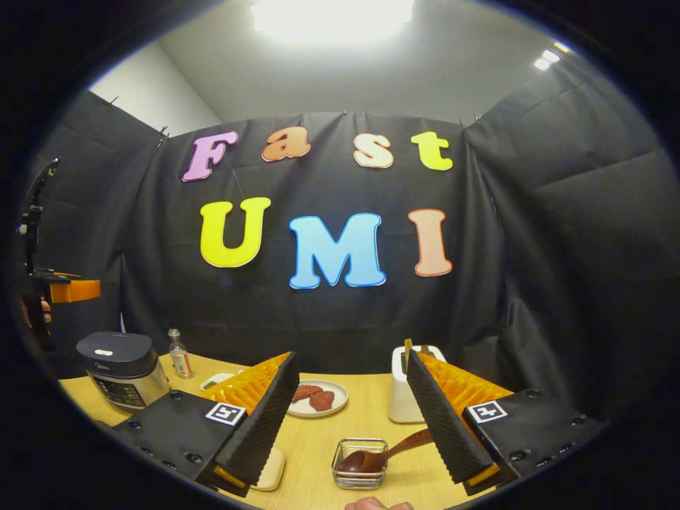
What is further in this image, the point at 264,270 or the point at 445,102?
the point at 445,102

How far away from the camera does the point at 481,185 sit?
2.896ft

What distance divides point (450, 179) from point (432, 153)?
0.627 feet

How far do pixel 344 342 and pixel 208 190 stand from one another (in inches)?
37.23

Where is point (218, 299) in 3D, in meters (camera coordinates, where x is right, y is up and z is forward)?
(-0.497, -0.199, 0.811)

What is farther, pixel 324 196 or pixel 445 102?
pixel 445 102

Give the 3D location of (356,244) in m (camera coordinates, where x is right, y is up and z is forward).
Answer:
(0.064, 0.045, 0.865)

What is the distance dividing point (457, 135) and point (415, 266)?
958mm

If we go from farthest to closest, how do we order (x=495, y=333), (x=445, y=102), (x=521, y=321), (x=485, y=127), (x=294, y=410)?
(x=445, y=102) → (x=485, y=127) → (x=495, y=333) → (x=521, y=321) → (x=294, y=410)

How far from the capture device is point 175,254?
2.671ft

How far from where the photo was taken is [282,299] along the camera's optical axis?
82.5 centimetres

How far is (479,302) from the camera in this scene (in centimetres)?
79.5

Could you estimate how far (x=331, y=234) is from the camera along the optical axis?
0.874 meters

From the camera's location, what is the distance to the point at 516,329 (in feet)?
2.035

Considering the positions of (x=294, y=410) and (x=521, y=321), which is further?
(x=521, y=321)

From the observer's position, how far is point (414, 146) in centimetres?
100.0

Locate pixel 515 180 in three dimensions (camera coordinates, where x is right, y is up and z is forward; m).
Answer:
(0.731, 0.368, 0.694)

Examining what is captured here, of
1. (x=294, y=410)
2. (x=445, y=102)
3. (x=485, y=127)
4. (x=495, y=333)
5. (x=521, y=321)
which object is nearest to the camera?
(x=294, y=410)

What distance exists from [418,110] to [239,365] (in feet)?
7.997

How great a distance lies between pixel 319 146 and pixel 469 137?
867 mm

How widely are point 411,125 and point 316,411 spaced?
150.5 centimetres

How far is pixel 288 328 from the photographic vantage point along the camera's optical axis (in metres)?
0.809

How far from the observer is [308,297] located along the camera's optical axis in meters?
0.828
